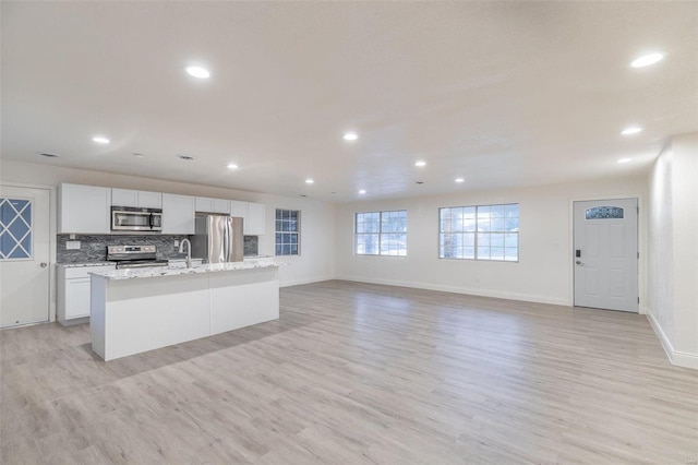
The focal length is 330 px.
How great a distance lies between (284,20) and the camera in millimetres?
1642

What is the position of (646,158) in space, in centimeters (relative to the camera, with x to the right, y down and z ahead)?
(413, -102, 454)

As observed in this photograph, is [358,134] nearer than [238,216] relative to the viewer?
Yes

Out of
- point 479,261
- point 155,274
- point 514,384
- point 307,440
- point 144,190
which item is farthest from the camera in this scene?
point 479,261

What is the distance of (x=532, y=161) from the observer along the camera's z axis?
4.69 m

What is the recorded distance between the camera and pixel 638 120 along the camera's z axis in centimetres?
305

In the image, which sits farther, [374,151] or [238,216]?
[238,216]

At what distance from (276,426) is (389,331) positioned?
2.59m

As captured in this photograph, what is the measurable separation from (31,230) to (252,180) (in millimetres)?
3433

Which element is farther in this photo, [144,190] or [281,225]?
[281,225]

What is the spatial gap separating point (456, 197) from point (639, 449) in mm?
6325

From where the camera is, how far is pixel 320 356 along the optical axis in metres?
3.73

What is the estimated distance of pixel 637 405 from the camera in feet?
8.76

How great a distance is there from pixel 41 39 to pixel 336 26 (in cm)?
166

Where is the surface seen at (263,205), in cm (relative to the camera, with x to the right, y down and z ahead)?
(-204, -64, 781)

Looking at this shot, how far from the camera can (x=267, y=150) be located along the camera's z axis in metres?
4.16

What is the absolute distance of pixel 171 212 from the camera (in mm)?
6188

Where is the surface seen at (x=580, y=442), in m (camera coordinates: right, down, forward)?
(1.55, 1.41, 2.19)

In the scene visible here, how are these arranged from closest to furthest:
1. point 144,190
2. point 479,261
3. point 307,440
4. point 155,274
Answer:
point 307,440 → point 155,274 → point 144,190 → point 479,261

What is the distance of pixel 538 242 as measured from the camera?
22.5 ft

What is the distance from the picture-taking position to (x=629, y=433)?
2.29 metres

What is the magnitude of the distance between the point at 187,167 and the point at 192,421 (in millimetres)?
3964

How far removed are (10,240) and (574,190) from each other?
960 centimetres
